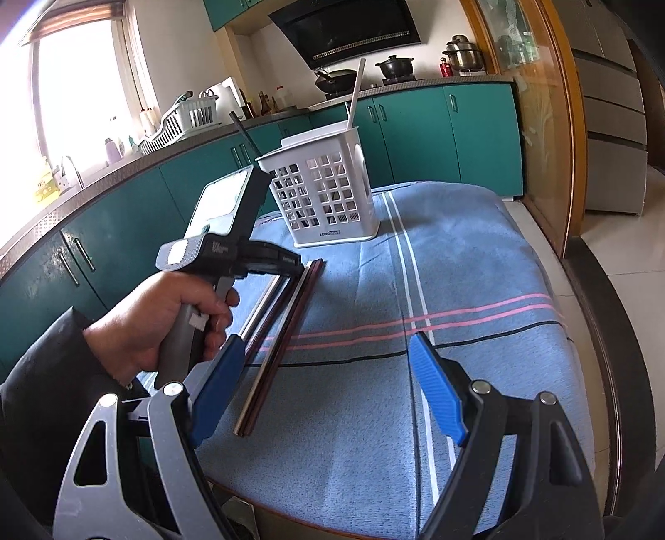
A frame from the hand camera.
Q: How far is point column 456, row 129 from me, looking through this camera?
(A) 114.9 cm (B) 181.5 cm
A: A
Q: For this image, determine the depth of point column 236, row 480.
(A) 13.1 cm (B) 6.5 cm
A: A
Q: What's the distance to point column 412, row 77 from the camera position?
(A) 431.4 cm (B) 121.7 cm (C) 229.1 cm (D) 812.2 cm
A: B
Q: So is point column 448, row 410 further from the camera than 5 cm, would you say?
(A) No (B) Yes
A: B
